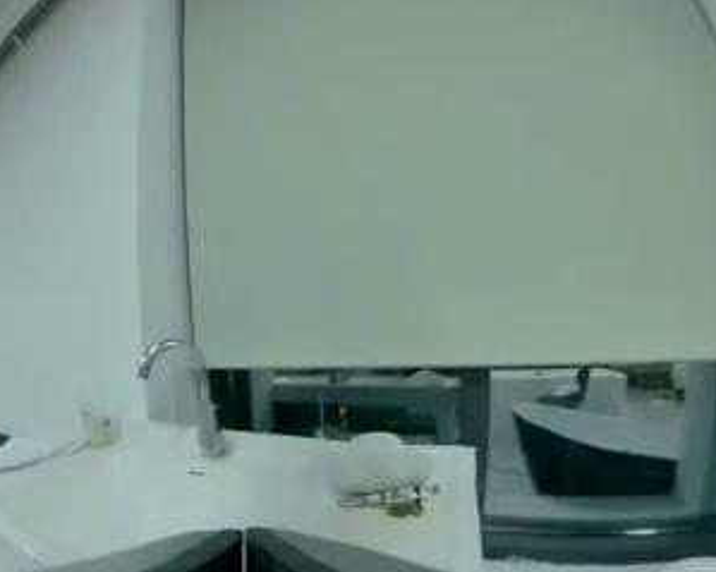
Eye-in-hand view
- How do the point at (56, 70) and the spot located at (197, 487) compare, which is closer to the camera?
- Of the point at (56, 70) and the spot located at (197, 487), the lower depth value goes to the spot located at (197, 487).
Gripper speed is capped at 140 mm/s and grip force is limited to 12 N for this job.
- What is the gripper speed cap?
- 140 mm/s
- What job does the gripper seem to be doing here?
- Possibly tidying or cleaning a countertop
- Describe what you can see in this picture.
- A white counter with a curved metal faucet, a clear cup and a whitish rounded object stands in front of a window with a pale blind pulled most of the way down, and gripper tips show at the bottom edge.
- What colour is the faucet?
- The faucet is shiny silver.
